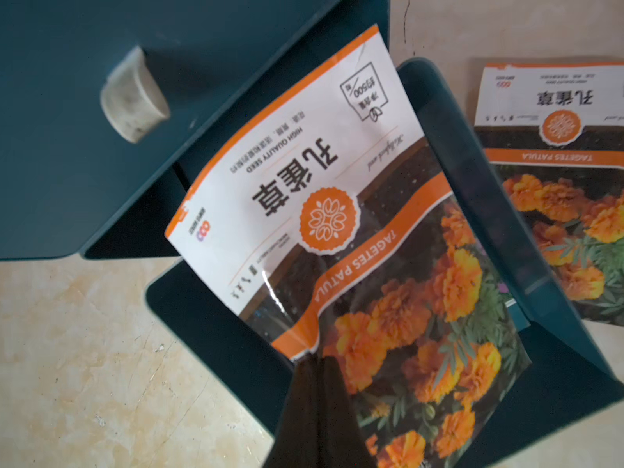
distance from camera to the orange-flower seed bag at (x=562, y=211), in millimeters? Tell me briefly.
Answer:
The orange-flower seed bag at (x=562, y=211) has a depth from the camera of 195 mm.
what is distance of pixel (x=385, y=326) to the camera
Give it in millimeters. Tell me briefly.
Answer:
The camera sees pixel (x=385, y=326) at a depth of 103 mm.
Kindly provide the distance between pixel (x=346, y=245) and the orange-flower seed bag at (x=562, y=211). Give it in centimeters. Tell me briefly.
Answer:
Measured in 3D, the distance from pixel (x=346, y=245) to the orange-flower seed bag at (x=562, y=211) is 20.1 cm.
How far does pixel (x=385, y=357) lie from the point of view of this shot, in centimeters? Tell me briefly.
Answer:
Pixel (x=385, y=357) sits 10.3 cm from the camera.
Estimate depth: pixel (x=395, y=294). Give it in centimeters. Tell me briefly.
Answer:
From the viewpoint of this photo, pixel (x=395, y=294) is 10.4 cm away.
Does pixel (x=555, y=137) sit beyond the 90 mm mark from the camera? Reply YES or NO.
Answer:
YES
